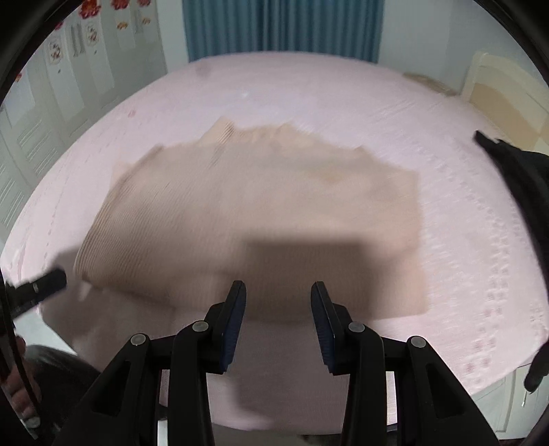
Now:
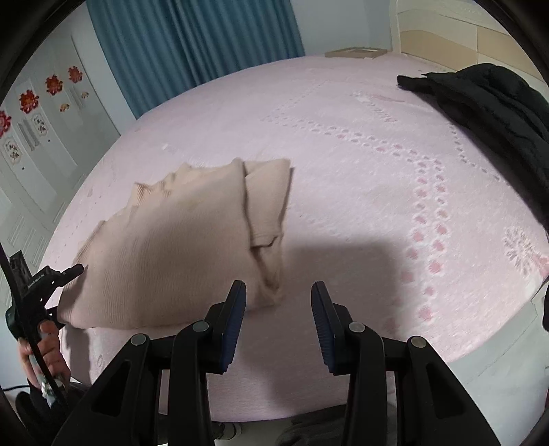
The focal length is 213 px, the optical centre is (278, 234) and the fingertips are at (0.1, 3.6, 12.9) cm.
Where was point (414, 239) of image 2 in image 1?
[491, 285]
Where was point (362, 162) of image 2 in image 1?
[460, 203]
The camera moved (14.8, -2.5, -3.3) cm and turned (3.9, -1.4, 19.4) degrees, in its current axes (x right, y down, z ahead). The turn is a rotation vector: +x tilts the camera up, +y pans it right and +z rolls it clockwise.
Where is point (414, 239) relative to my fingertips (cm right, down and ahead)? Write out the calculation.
In image 1: (491, 285)
Lens distortion: too large to triangulate
Depth by eye ≈ 18.6 cm
Right of the camera ≈ 13.9 cm
Down from the camera ≈ 0.6 cm
From the fingertips = (right, down, depth) - fingertips = (13.9, 0.6, 18.6) - (0.1, 3.6, 12.9) = (13.8, -3.0, 5.7) cm
Would the fingertips close on that exact spot? no
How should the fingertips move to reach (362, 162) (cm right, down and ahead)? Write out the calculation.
In image 1: (460, 203)
Lens distortion: too large to triangulate
Depth by eye ≈ 27.7 cm
Right of the camera ≈ 12.0 cm
Down from the camera ≈ -10.4 cm
From the fingertips = (right, down, depth) - fingertips = (12.0, -10.4, 27.7) - (0.1, 3.6, 12.9) = (11.9, -14.0, 14.8) cm
Would the fingertips close on that exact spot? no
